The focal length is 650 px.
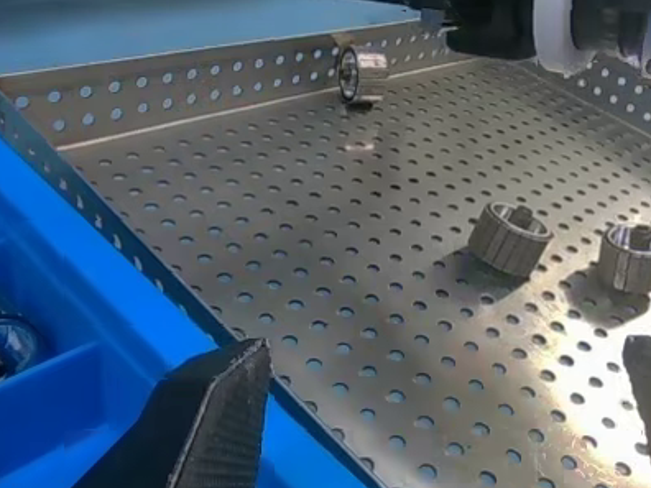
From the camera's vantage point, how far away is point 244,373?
9.1cm

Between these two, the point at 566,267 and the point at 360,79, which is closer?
the point at 566,267

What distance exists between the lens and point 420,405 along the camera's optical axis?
0.232 m

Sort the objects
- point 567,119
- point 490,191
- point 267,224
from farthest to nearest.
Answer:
point 567,119, point 490,191, point 267,224

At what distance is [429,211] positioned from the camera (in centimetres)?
34.0

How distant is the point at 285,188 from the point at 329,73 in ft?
0.436

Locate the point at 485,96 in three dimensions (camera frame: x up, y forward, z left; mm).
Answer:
(109, 475, -120)

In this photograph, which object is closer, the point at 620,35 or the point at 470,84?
the point at 620,35

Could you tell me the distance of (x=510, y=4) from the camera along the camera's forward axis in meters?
0.212

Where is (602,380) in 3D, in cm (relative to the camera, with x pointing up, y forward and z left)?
(-5.7, 25.5, -11.7)

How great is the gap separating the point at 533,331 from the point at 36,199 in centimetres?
20.0

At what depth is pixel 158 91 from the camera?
1.176ft

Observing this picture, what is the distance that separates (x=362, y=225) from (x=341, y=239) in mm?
17

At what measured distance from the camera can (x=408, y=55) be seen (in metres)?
0.476

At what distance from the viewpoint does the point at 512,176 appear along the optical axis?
38.7 centimetres

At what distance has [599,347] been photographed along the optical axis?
0.272 meters

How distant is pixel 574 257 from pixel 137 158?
23.3cm

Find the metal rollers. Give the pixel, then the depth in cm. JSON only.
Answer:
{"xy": [510, 237], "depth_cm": 28.9}
